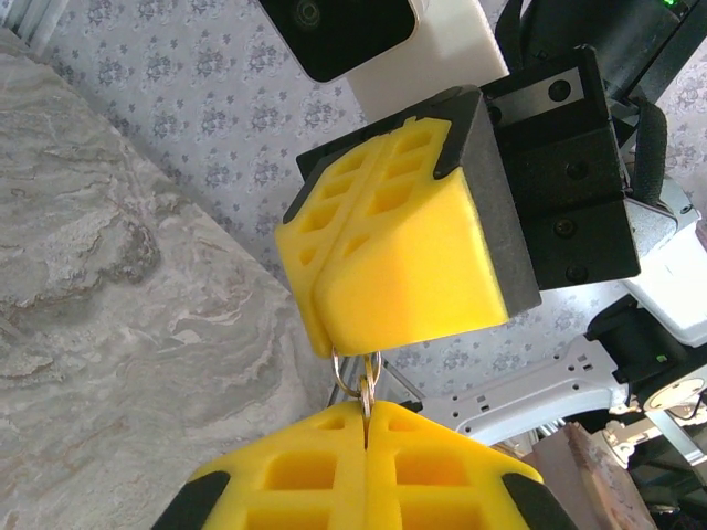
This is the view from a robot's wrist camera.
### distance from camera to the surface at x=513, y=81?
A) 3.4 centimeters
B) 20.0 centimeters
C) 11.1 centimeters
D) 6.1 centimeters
C)

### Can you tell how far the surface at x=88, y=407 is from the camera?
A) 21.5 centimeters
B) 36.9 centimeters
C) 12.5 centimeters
B)

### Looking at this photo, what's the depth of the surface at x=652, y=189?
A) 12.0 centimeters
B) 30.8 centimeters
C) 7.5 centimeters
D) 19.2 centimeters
D)

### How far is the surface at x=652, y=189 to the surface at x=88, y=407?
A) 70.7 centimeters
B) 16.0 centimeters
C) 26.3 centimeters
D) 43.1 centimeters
D)

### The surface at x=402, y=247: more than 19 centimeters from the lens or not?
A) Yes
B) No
B)

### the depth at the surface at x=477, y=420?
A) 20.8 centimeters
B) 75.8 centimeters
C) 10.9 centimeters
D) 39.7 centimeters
D)

